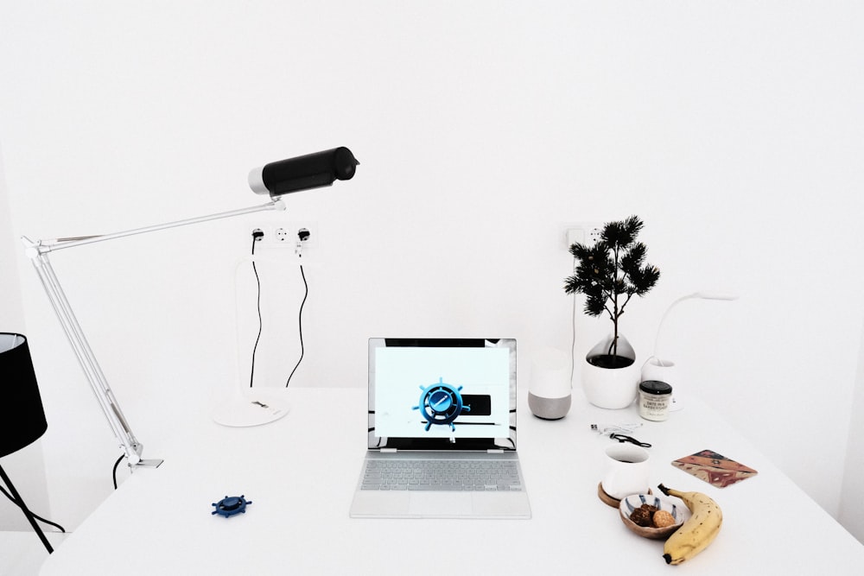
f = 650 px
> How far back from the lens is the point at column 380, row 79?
1.62m
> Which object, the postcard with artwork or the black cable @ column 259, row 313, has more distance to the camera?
the black cable
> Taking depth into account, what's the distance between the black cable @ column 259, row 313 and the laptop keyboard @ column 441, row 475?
0.81m
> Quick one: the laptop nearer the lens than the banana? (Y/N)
N
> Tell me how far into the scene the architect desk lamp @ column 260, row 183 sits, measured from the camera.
1.23m
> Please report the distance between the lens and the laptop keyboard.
1.14m
